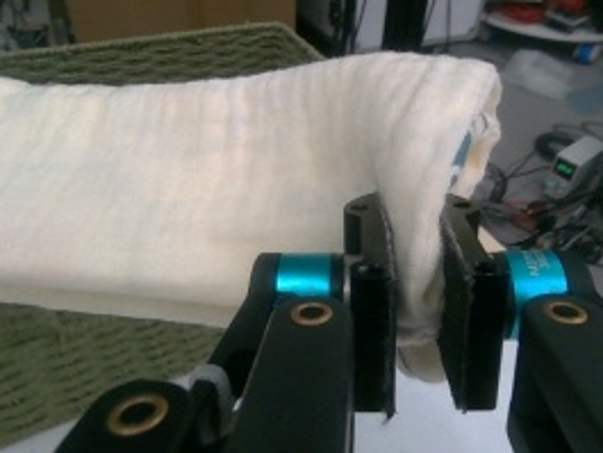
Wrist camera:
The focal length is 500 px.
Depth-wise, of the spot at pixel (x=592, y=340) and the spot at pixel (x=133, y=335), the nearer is the spot at pixel (x=592, y=340).
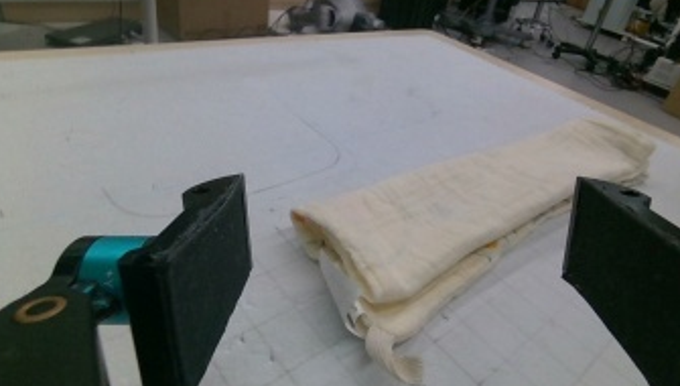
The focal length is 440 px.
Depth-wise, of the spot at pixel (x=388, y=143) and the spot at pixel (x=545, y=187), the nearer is the spot at pixel (x=545, y=187).
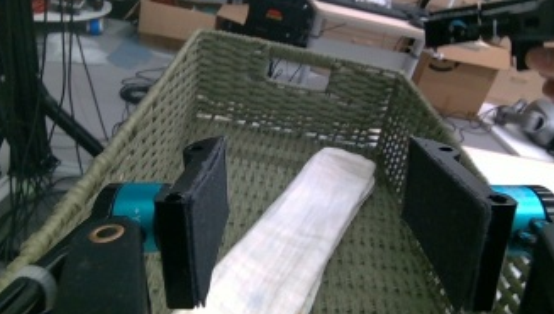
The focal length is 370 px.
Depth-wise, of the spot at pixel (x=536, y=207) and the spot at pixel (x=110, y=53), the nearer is the spot at pixel (x=536, y=207).
